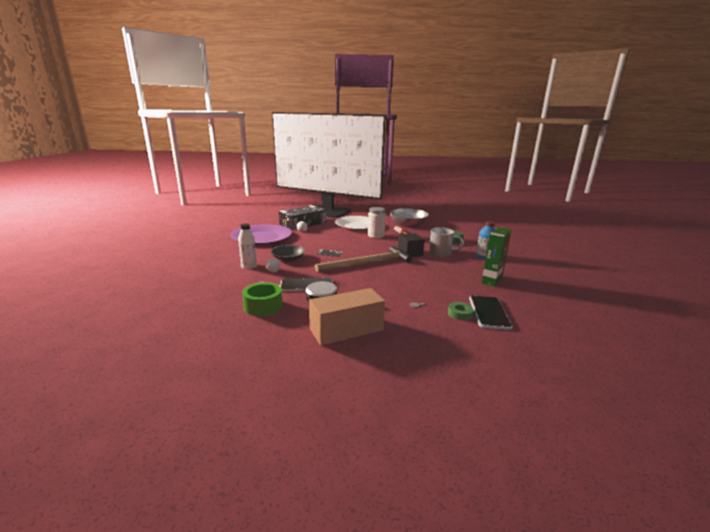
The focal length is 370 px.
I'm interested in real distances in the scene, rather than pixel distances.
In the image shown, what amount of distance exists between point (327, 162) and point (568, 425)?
4.858ft

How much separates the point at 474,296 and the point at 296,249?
63.0cm

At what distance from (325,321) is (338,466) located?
313mm

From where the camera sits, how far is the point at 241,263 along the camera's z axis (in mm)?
1207

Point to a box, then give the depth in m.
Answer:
(412, 244), 1.304 m

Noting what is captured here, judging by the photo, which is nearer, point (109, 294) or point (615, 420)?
point (615, 420)

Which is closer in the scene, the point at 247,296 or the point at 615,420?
the point at 615,420

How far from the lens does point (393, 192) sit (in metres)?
2.384

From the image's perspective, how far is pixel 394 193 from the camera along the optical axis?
2.352m

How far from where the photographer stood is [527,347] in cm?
82.7

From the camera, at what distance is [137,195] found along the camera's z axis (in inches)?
84.68

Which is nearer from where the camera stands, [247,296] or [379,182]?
[247,296]

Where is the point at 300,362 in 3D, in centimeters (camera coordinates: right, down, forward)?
(-11.3, 19.9, 76.0)

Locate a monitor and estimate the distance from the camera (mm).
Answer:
(330, 155), 1771 mm

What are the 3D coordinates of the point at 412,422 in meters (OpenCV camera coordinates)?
(0.096, 0.263, 0.620)

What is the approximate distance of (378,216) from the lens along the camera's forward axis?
1.471 m

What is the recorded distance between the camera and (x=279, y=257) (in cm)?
123.4

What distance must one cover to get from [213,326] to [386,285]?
49.5cm

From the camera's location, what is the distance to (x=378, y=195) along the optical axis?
5.690ft
